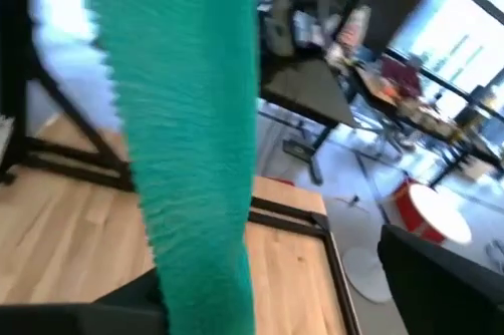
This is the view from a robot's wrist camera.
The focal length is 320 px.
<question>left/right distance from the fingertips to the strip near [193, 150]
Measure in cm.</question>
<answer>left by 2.7</answer>
